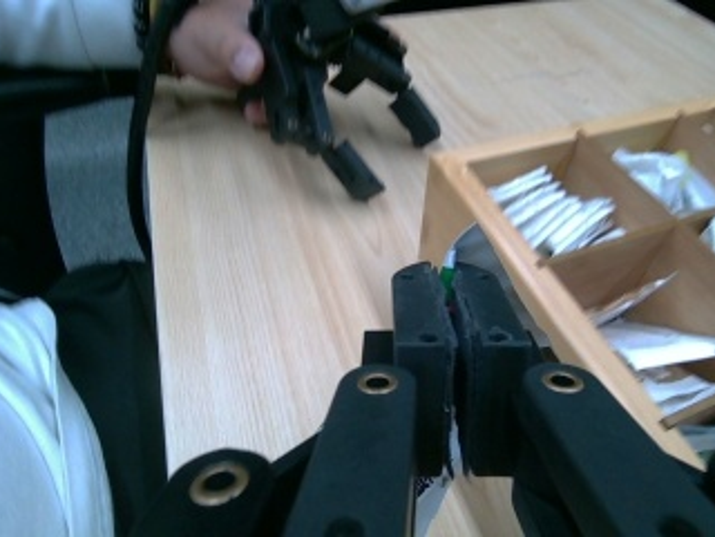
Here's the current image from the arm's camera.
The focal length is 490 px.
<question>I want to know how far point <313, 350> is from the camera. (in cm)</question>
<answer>It's about 24.7 centimetres away.</answer>
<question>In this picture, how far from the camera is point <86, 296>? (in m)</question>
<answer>About 0.339 metres.</answer>
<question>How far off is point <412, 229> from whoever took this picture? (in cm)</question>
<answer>I'd estimate 30.2 centimetres.</answer>
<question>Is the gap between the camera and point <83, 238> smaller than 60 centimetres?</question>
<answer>No.</answer>
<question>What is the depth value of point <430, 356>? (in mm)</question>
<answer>Close to 76 millimetres.</answer>
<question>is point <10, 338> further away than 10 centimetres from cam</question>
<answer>Yes.</answer>
